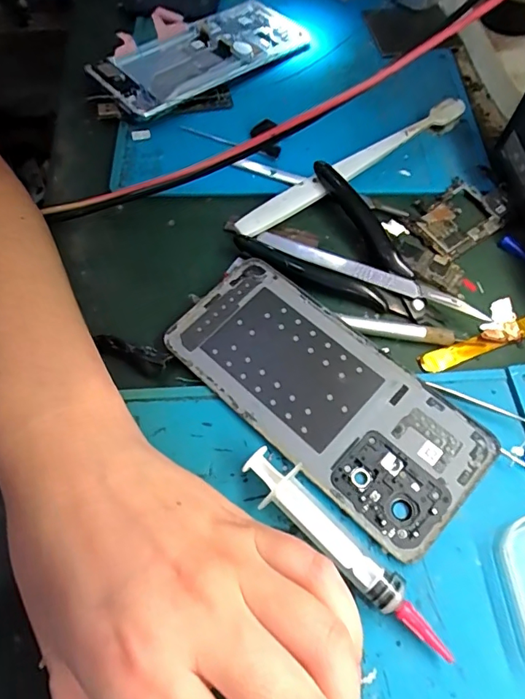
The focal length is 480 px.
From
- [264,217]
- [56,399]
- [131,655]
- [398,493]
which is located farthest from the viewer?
[264,217]

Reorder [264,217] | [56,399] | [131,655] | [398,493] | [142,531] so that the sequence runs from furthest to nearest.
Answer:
[264,217]
[398,493]
[56,399]
[142,531]
[131,655]

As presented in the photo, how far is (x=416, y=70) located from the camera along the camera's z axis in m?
0.344

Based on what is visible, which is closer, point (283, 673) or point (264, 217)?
point (283, 673)

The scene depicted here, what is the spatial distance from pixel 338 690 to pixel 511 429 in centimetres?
14.4

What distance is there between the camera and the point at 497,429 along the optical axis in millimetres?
229

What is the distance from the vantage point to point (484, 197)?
29.5 cm

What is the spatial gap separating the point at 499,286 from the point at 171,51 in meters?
0.277

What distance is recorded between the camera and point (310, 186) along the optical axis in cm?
28.6

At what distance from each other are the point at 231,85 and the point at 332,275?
17.1 cm

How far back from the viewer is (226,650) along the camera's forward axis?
13.7 centimetres

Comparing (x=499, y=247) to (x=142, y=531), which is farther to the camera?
(x=499, y=247)

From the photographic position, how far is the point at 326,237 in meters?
0.284

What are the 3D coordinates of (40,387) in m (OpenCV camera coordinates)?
(-0.085, 0.015, 0.183)

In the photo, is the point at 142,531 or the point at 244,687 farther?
the point at 142,531

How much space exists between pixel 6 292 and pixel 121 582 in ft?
0.427

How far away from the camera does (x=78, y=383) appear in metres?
0.190

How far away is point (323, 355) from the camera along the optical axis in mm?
239

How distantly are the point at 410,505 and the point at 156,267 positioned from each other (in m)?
0.184

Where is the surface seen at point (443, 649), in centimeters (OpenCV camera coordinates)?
(6.8, 11.3, 18.1)

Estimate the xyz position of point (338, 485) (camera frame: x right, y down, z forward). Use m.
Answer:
(0.033, 0.060, 0.213)

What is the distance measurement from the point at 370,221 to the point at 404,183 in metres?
0.042

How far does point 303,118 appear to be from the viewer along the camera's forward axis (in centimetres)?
23.8
